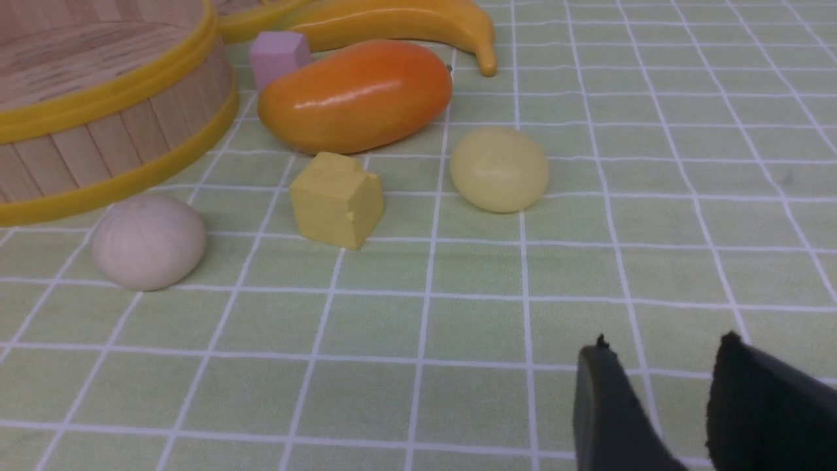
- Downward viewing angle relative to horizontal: 42°
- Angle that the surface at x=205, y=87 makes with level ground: 88°
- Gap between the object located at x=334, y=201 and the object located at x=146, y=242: 0.04 metres
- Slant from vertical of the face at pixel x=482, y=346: 90°
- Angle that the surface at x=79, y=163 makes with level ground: 85°
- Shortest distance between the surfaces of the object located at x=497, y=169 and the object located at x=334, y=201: 0.04 metres
